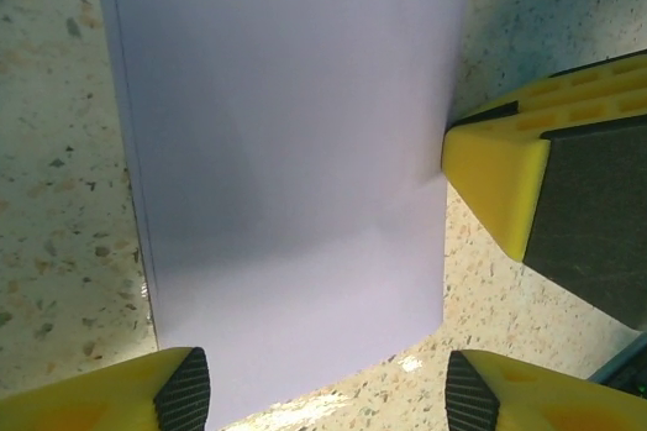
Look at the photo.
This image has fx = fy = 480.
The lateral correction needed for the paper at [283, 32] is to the left.
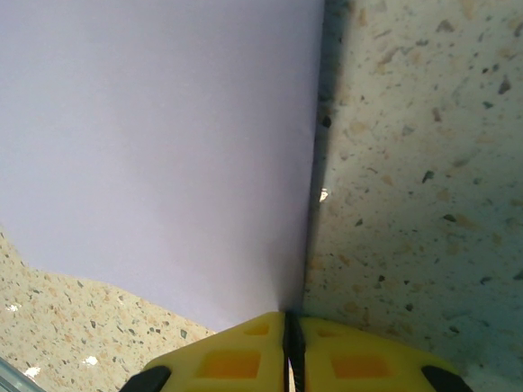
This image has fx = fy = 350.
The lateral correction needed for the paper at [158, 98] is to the left.
